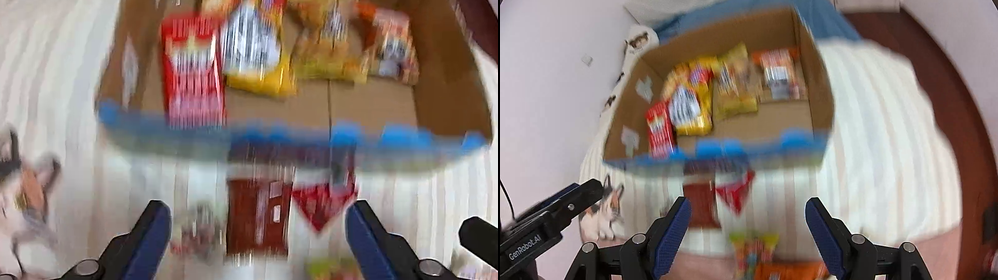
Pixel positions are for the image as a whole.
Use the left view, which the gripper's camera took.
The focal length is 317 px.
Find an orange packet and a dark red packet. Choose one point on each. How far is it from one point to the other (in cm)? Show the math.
Orange packet: pixel (393, 45), depth ≈ 32.8 cm
Dark red packet: pixel (258, 219), depth ≈ 28.6 cm
Gap across the image ≈ 23.5 cm
Depth gap = 32.8 − 28.6 = 4.2 cm
Straight-line distance = √(gap across the image² + depth gap²) = √(23.5² + 4.2²) = 23.9 cm
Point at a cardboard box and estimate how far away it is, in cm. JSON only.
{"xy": [449, 61], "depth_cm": 30.3}
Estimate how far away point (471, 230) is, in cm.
13.3
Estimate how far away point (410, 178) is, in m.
0.32
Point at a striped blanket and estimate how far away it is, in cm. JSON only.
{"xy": [15, 81], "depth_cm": 28.5}
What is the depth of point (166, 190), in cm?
28.1
